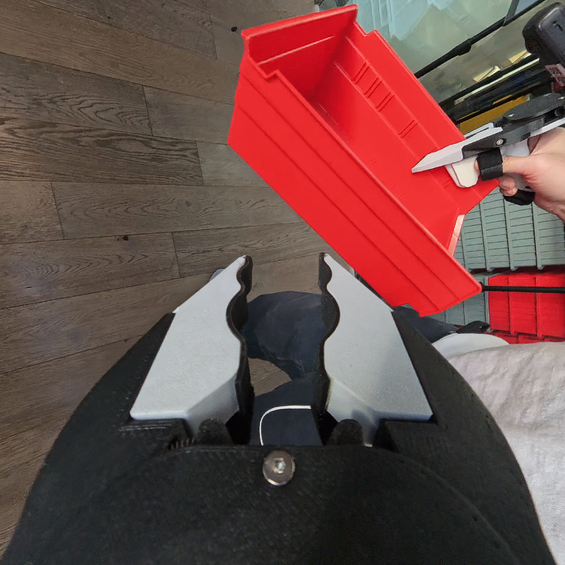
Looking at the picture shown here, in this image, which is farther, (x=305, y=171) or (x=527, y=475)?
(x=305, y=171)

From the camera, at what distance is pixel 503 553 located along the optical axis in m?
0.040

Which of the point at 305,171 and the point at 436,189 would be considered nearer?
the point at 305,171

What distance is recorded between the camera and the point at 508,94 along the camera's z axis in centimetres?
178.0

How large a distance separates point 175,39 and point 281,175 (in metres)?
1.125

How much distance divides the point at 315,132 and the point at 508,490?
227 millimetres

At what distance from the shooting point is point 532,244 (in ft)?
3.775

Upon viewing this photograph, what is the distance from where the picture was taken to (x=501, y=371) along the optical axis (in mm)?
227

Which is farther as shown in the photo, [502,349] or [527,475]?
[502,349]

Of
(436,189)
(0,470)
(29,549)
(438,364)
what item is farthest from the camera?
(0,470)

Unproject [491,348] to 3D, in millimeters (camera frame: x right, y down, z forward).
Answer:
(211, 66, 263)

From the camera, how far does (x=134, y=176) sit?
896 millimetres

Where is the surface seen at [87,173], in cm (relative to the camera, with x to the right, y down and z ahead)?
(-58.9, -33.3, 82.3)

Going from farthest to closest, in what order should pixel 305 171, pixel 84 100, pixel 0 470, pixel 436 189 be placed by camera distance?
pixel 84 100, pixel 0 470, pixel 436 189, pixel 305 171

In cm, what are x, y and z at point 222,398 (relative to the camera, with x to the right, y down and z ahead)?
(-1.5, 3.0, 6.9)

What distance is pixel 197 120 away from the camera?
101.9 centimetres

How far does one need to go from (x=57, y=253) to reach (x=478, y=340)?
1.007m

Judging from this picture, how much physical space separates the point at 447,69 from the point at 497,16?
1.301 feet

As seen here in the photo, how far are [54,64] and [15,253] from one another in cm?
55.7

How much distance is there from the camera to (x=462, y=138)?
33.3cm

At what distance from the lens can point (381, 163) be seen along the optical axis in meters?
0.388

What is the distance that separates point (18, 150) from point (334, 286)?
3.381 feet

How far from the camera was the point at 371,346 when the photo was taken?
0.079 metres
